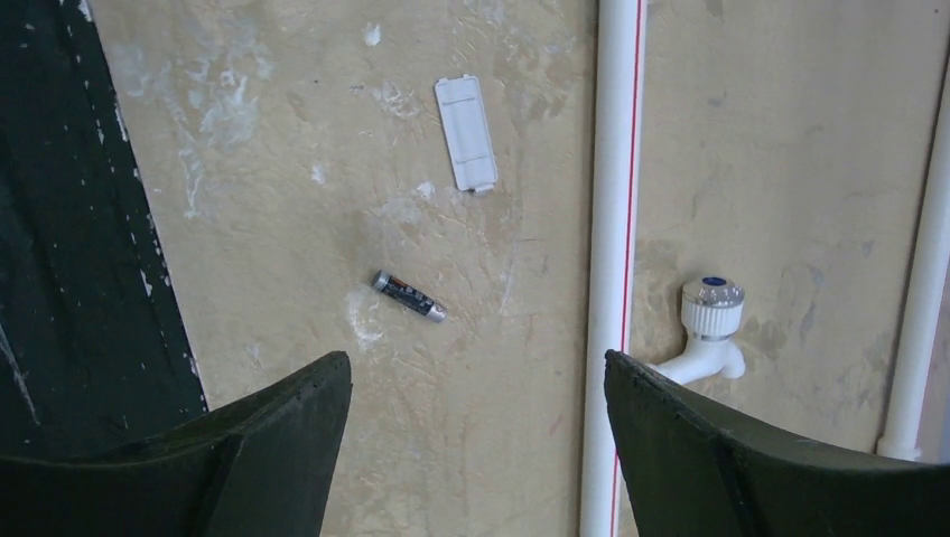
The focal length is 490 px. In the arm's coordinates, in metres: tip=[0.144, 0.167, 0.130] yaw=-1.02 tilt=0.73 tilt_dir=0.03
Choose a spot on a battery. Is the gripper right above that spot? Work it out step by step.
Battery: pixel (390, 285)
Going straight down, the gripper lands at: (390, 286)
Error right in the picture ≈ 0.000 m
Error up in the picture ≈ 0.000 m
Picture right, in the arm's axes = (cos(yaw), sin(yaw)) = (cos(-1.02), sin(-1.02)) = (0.523, -0.852)
Picture up, in the arm's axes = (-sin(yaw), cos(yaw)) = (0.852, 0.523)
Move = error right · picture right + error up · picture up = 0.000 · (0.523, -0.852) + 0.000 · (0.852, 0.523) = (0.000, 0.000) m
Target = tip + move = (0.144, 0.167) + (0.000, 0.000) = (0.144, 0.167) m
Length of the move = √(0.000² + 0.000²) = 0.000 m
Lined up (within 0.02 m)? 0.000 < 0.02, so yes
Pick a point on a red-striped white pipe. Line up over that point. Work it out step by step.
Red-striped white pipe: pixel (622, 30)
Going straight down, the gripper lands at: (390, 286)
Error right in the picture ≈ 0.123 m
Error up in the picture ≈ 0.131 m
Picture right, in the arm's axes = (cos(yaw), sin(yaw)) = (cos(-1.02), sin(-1.02)) = (0.523, -0.852)
Picture up, in the arm's axes = (-sin(yaw), cos(yaw)) = (0.852, 0.523)
Move = error right · picture right + error up · picture up = 0.123 · (0.523, -0.852) + 0.131 · (0.852, 0.523) = (0.176, -0.036) m
Target = tip + move = (0.144, 0.167) + (0.176, -0.036) = (0.320, 0.131) m
Length of the move = √(0.176² + (-0.036)²) = 0.180 m
Lined up already (within 0.02 m)? 0.180 ≥ 0.02, so no
